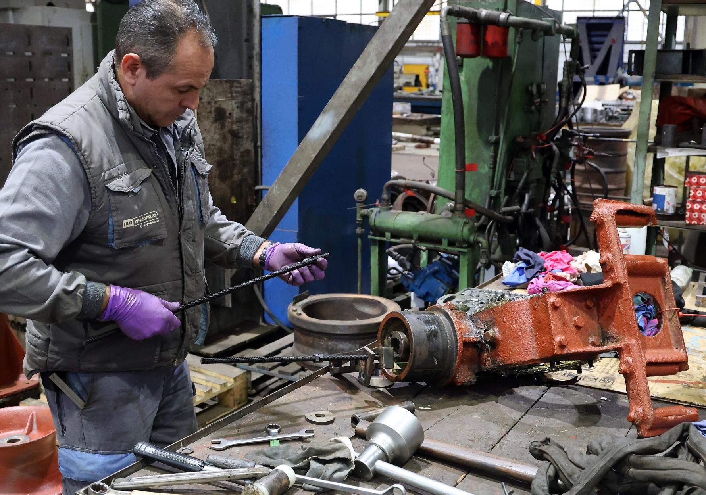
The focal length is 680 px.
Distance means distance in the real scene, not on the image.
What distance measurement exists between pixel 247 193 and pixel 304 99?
54 cm

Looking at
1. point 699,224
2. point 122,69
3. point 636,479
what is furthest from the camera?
point 699,224

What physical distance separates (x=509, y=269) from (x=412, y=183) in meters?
1.05

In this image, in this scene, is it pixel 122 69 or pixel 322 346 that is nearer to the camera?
pixel 122 69

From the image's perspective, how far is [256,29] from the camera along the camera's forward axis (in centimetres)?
333

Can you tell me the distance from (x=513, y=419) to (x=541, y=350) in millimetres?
162

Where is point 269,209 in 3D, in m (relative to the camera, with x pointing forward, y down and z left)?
(2.86, -0.16, 0.35)

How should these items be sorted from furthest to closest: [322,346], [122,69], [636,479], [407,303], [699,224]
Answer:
[407,303]
[699,224]
[322,346]
[122,69]
[636,479]

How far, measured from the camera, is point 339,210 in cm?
362

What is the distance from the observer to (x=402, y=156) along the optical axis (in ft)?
22.1

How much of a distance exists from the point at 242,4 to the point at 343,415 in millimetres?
2424

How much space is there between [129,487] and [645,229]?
2.39 meters

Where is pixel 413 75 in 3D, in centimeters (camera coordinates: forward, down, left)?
(1148, -290, -101)

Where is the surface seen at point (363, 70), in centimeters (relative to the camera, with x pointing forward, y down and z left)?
(263, -68, -4)

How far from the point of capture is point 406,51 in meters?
13.0

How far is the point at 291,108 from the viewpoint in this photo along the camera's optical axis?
131 inches

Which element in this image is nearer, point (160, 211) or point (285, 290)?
point (160, 211)

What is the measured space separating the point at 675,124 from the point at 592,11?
9628 millimetres

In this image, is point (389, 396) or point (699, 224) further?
point (699, 224)

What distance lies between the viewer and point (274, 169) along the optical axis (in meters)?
3.41

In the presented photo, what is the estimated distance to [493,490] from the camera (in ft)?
3.94

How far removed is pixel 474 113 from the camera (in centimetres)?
365

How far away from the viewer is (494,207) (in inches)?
148
